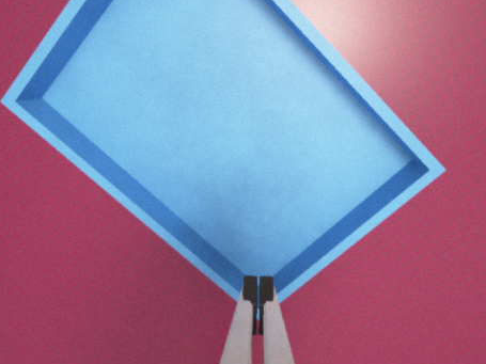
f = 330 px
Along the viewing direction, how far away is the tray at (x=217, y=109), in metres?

about 0.268m

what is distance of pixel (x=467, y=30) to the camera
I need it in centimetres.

about 23.9cm

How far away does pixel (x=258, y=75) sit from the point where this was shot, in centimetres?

about 25.7cm

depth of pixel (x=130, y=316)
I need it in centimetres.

about 34.6cm

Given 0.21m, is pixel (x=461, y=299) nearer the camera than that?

no

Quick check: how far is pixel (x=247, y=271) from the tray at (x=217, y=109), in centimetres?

about 15.3cm

